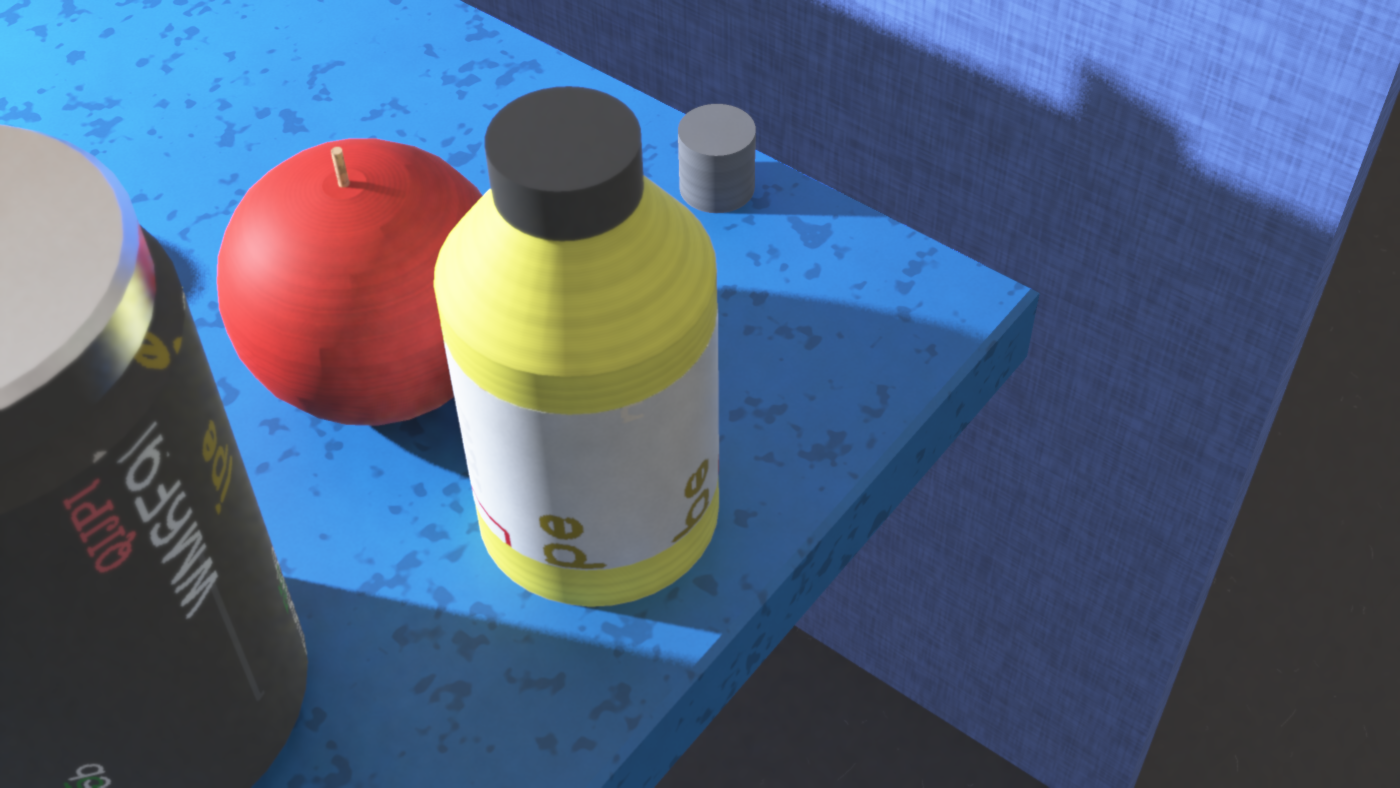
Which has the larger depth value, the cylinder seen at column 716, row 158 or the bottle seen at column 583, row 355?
cylinder
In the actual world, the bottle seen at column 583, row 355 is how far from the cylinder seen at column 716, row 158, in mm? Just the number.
146
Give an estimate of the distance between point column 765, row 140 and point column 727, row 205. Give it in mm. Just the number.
494
